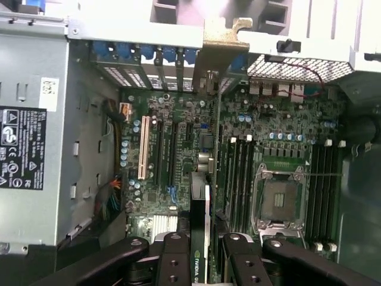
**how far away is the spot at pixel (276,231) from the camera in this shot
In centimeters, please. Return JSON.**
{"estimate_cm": 32.8}

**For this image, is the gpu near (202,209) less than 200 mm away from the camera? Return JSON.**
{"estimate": true}

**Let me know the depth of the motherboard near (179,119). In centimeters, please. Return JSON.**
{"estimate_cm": 33.0}

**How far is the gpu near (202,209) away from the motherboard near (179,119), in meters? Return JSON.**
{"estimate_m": 0.214}

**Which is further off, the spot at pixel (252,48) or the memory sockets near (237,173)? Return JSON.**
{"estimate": "memory sockets near (237,173)"}

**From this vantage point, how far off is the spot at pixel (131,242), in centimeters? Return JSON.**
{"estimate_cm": 9.8}

